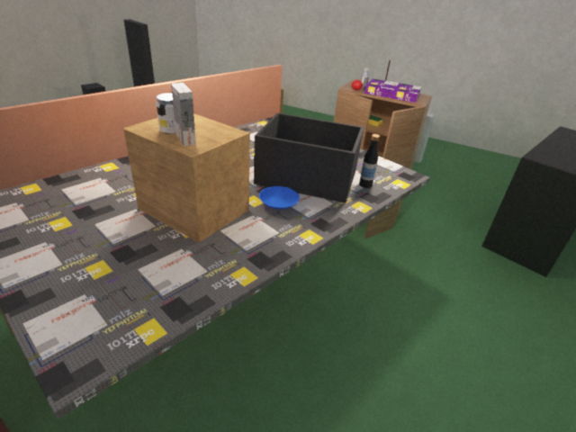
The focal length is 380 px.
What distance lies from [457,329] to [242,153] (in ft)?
4.777

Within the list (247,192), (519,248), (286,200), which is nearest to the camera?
(247,192)

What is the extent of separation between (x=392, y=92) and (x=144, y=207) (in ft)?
5.265

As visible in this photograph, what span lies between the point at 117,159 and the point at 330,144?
97.3 cm

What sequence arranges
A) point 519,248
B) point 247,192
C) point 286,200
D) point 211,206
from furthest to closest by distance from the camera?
point 519,248 → point 286,200 → point 247,192 → point 211,206

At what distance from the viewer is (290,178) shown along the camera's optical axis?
1553 mm

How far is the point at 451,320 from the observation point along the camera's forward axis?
78.39 inches

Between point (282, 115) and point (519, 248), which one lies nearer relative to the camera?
point (282, 115)

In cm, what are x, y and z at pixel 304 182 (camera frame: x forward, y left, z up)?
(154.3, -6.8, 13.8)

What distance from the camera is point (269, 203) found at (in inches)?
58.65

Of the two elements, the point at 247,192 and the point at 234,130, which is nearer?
the point at 234,130

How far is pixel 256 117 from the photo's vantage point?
7.346 feet

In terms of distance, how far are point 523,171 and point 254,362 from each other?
1849 millimetres

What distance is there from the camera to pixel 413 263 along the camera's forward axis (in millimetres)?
2362

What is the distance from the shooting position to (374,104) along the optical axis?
256.1 centimetres

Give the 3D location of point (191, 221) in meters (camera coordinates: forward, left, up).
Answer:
(1.238, 0.316, -0.019)

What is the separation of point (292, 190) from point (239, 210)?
0.254 meters

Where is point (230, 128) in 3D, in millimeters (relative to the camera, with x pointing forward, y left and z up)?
(1300, 196, 301)

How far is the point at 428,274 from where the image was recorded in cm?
228.1

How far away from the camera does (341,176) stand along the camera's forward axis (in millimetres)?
1484

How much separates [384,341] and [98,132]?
1625 millimetres

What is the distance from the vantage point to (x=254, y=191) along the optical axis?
1.570 metres
